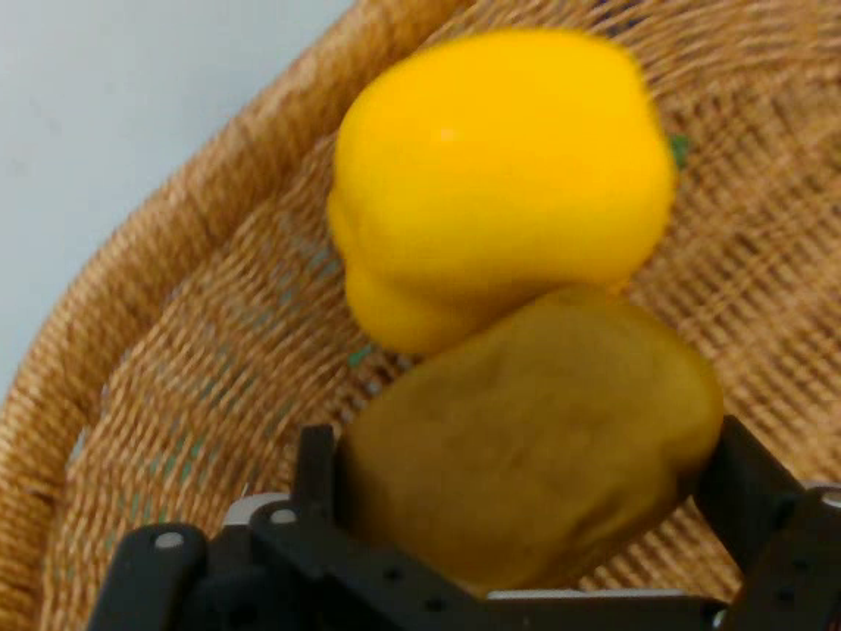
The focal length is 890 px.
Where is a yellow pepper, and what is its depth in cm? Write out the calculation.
Pixel: (496, 177)
Edge pixels: (332, 234), (657, 121)
Span in the image = √((657 - 332)² + (234 - 121)²) = 344 px
Real span ≈ 7.4 cm
Depth = focal length × real span / span in the image = 890 × 7.4 / 344 = 19.1 cm
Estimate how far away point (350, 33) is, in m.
0.218
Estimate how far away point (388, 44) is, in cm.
22.3
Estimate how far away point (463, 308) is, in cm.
19.2
